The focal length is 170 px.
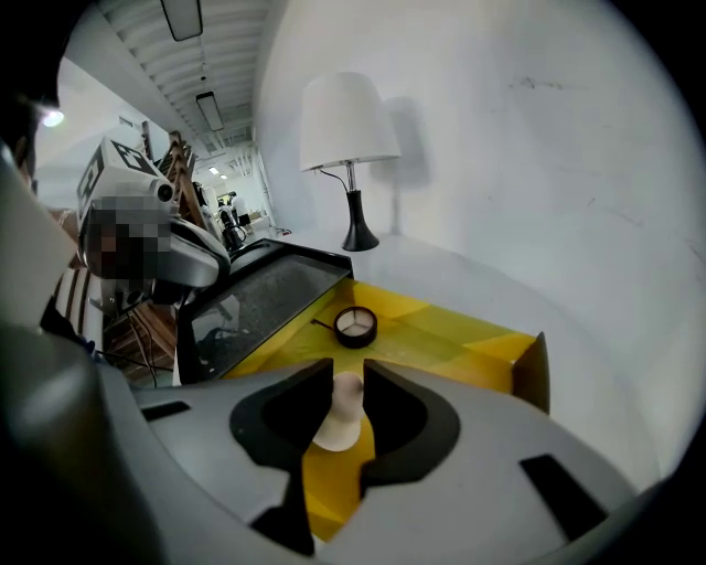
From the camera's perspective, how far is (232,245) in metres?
3.10

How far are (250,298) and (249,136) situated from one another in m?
4.64

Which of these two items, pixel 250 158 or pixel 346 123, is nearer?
pixel 346 123

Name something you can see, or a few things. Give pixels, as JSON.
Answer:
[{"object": "beige makeup sponge", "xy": [340, 415]}]

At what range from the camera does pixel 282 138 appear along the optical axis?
1032mm

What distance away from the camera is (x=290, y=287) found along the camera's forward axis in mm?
197

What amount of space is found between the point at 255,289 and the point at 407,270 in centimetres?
25.5

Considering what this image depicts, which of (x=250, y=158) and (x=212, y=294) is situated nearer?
(x=212, y=294)

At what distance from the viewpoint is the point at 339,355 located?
17.3cm

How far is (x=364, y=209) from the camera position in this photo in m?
0.55

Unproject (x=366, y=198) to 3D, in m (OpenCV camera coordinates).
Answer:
(0.052, -0.257, 0.516)

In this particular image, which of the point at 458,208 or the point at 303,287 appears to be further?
the point at 458,208

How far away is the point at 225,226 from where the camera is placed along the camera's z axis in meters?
3.14

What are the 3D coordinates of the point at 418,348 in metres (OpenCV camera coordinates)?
(0.074, 0.079, 0.166)

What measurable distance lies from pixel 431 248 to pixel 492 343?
0.873 feet

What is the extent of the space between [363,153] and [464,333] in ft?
0.94

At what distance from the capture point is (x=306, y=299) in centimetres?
17.3

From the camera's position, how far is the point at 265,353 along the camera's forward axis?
0.17 meters
